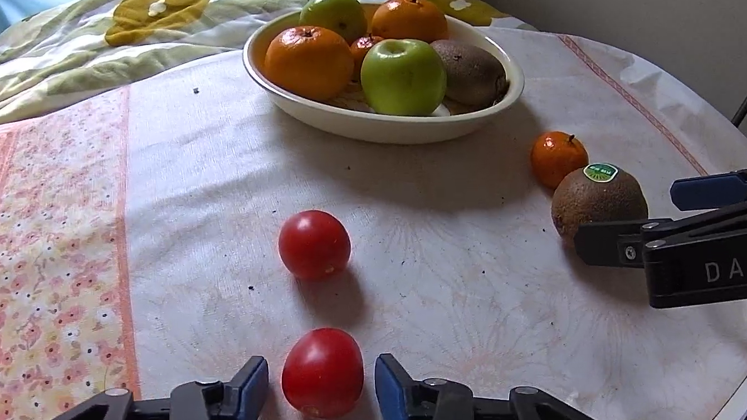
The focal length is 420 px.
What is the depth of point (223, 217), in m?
0.21
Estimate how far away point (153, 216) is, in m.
0.21
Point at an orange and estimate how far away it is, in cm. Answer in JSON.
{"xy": [404, 16], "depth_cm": 26.4}
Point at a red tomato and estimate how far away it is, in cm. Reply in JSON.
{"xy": [323, 366], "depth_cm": 13.6}
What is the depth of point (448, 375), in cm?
16.4
